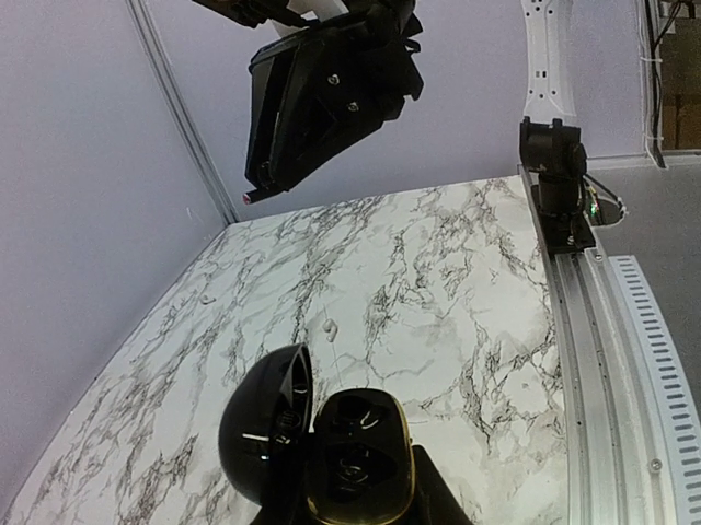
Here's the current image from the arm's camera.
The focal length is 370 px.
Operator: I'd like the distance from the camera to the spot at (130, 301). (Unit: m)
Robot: 0.659 m
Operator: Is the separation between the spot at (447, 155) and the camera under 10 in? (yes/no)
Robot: No
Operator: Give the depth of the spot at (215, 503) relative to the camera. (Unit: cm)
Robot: 29.4 cm
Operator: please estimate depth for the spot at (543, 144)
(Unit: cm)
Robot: 41.6 cm
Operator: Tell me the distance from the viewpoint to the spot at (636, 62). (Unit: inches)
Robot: 18.7 in
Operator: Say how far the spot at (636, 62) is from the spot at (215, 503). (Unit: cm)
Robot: 92.0 cm
